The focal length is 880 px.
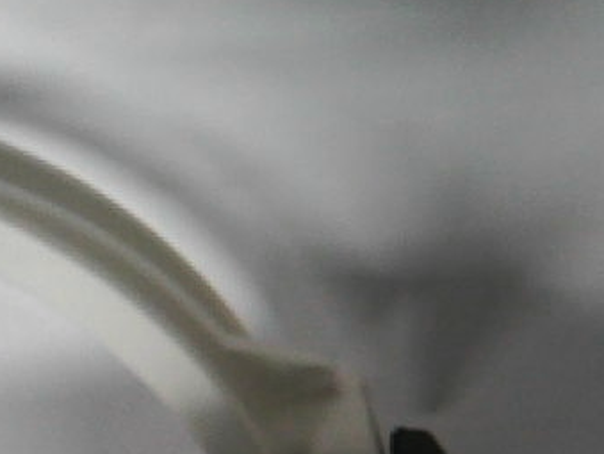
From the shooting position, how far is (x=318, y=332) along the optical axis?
12.6 cm

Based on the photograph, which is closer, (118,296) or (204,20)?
(118,296)

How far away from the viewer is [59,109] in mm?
116

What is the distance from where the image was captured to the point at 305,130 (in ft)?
0.385

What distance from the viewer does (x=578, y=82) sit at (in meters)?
0.116

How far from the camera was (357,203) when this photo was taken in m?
0.120

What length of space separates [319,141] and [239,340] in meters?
0.032

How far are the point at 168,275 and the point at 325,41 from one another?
0.038 m

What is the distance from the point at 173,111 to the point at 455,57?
0.037 m

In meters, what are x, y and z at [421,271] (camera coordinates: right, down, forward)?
(0.017, 0.006, 0.123)

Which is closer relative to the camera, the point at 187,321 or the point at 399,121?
the point at 187,321

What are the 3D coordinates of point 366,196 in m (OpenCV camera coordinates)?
(0.009, -0.004, 0.120)

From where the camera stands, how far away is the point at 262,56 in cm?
11.4

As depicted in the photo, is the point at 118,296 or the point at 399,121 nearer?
the point at 118,296

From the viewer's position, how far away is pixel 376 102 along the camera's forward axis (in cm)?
11.6

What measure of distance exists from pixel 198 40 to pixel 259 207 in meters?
0.023

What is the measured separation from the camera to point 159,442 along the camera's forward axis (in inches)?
5.19

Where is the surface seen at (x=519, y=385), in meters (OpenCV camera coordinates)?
(0.032, 0.023, 0.129)

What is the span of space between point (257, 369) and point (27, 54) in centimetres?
5.1

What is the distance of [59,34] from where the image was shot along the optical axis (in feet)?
0.373

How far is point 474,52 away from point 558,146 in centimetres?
1.7
